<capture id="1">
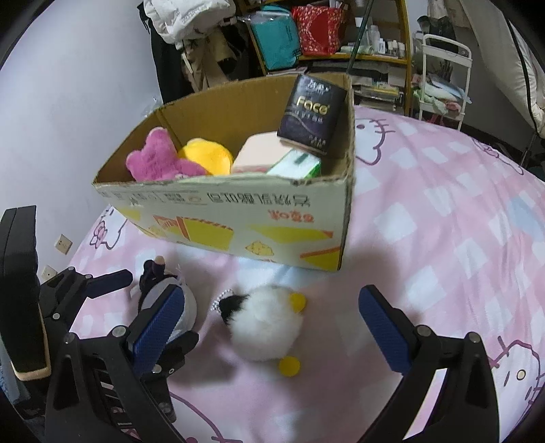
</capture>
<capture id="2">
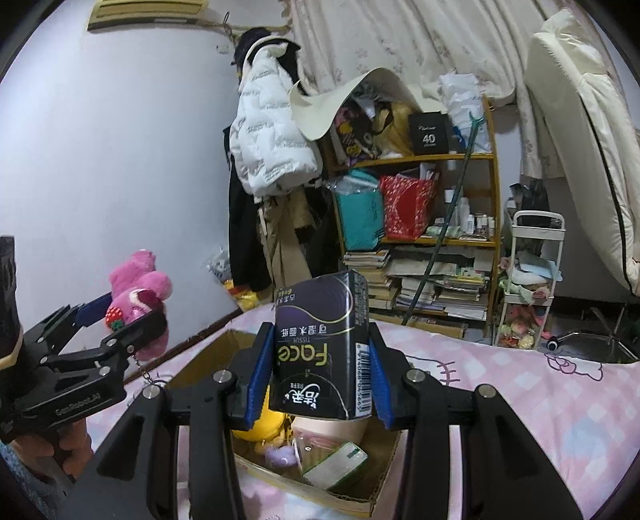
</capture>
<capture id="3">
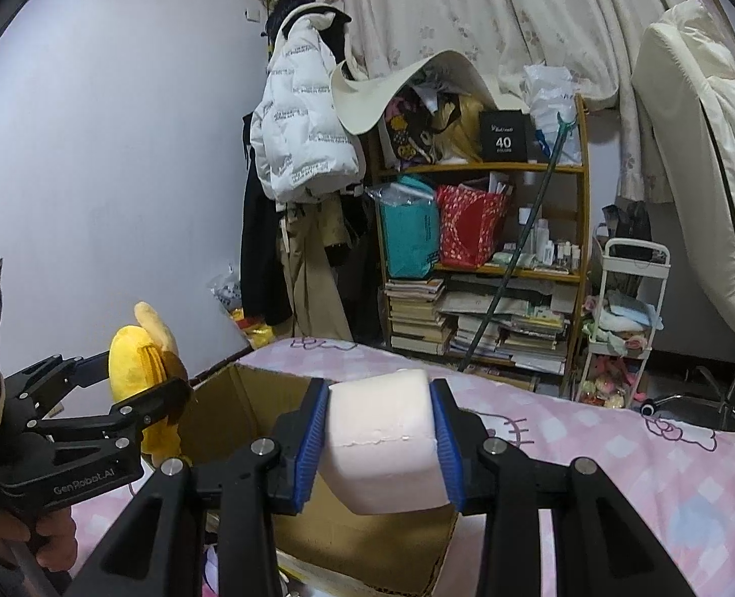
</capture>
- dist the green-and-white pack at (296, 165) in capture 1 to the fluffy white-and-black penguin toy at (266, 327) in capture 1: 109mm
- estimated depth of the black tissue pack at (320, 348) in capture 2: 100mm
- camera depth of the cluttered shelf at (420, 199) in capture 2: 863mm
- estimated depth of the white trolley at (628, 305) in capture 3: 671mm
